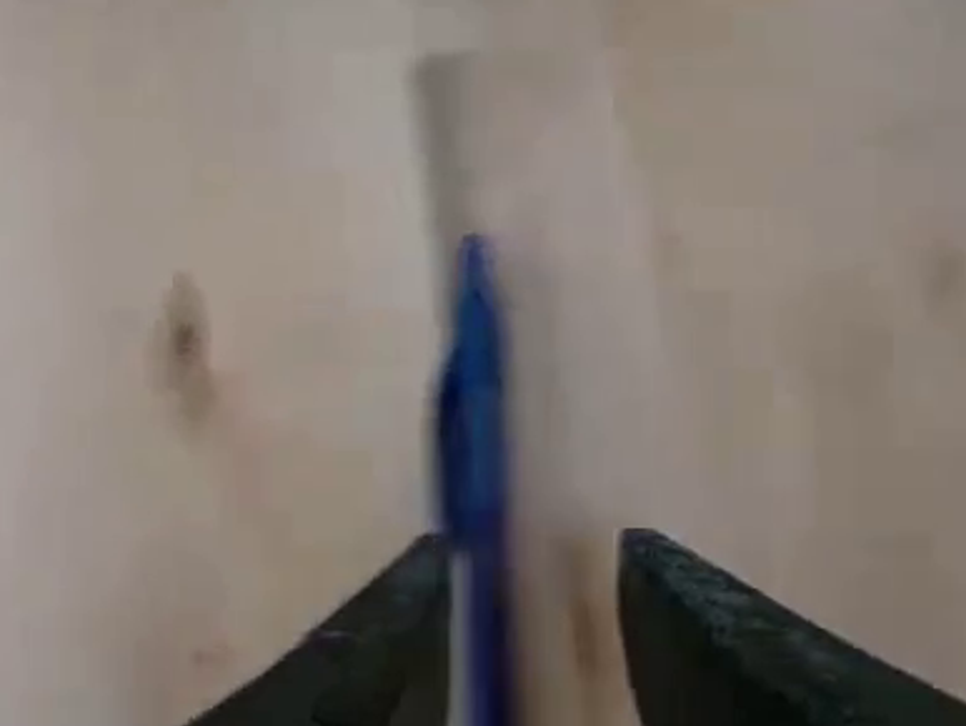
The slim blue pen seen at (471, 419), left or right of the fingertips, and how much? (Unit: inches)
left by 0.3in

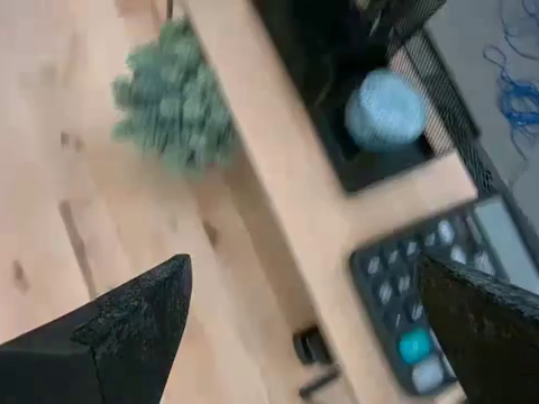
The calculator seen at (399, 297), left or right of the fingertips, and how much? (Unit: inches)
right by 3.3in

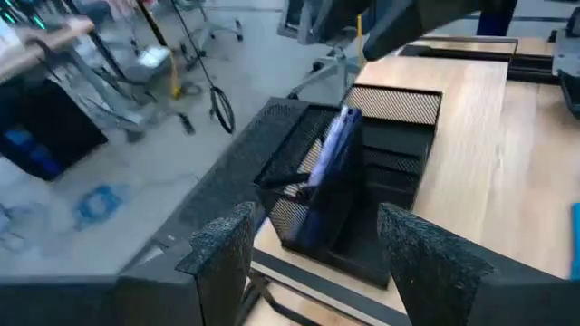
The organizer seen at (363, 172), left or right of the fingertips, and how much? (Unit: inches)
right by 2.4in

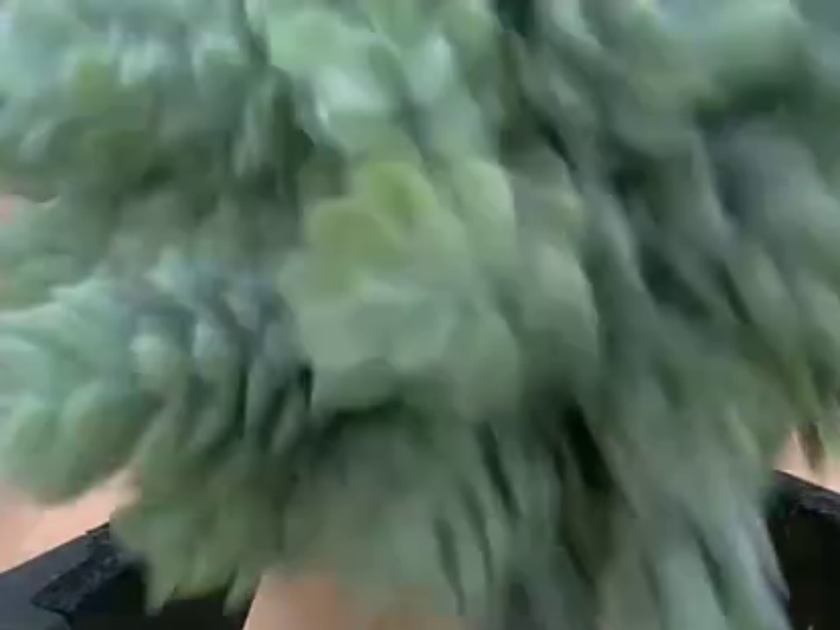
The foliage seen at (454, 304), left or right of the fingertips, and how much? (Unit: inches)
left by 0.3in

